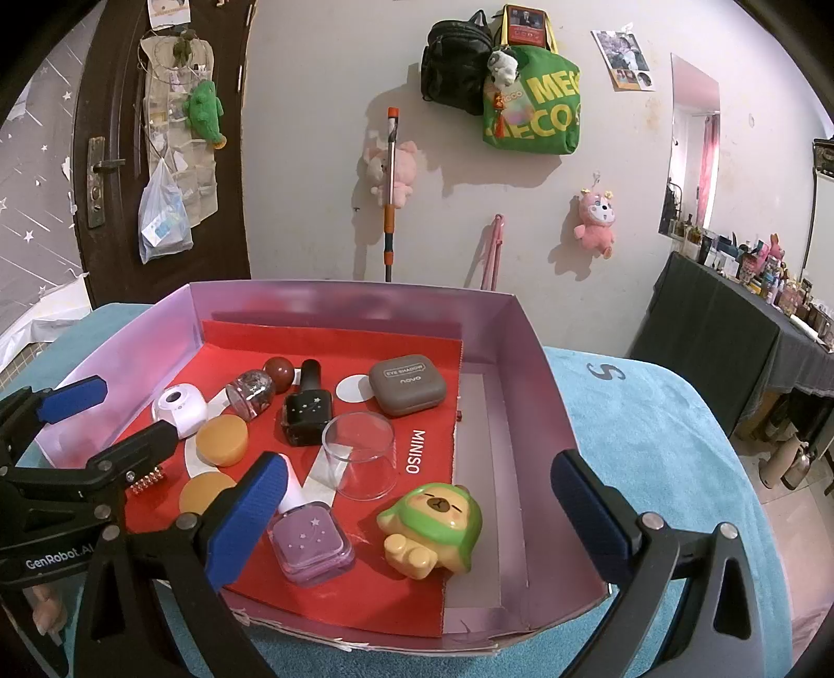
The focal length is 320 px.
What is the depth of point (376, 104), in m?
0.857
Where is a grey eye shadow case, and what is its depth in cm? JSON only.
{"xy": [407, 386], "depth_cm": 21.2}
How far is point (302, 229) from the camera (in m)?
1.163
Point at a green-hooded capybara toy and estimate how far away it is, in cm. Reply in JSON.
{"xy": [433, 525], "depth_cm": 11.7}
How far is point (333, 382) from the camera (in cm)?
24.4
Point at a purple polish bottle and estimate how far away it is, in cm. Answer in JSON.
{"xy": [309, 547], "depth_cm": 11.8}
